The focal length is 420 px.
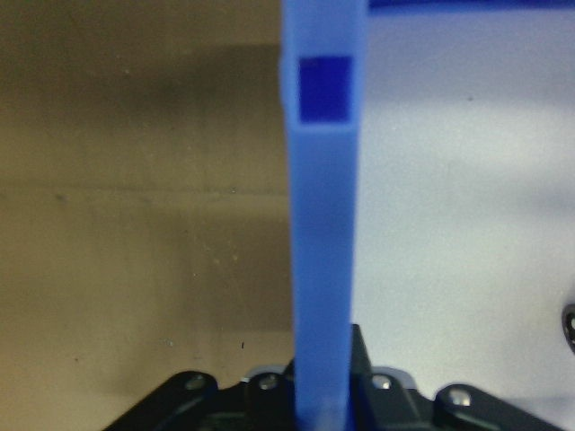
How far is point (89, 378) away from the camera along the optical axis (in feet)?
1.120

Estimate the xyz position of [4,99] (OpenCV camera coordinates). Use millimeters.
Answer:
(-176, -72, 254)

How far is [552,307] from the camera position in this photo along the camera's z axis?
293 millimetres

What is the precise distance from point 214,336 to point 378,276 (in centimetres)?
13.5

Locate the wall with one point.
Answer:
(322, 251)

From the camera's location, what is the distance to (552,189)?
0.259 m

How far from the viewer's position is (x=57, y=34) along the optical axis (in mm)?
239

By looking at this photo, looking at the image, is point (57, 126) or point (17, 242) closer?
point (57, 126)

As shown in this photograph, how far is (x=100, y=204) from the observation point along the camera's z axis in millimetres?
280

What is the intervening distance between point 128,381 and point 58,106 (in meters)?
0.221

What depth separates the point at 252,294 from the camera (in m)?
0.306

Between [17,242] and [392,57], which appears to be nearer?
[392,57]

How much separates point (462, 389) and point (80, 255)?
27.2cm

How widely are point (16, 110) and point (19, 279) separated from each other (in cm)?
12.6

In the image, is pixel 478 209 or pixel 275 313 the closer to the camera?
pixel 478 209

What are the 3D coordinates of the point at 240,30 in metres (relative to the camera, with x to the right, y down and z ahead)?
(-0.029, -0.106, 0.237)

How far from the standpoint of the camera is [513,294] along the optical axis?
0.289 meters

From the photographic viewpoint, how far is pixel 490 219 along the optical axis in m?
0.268
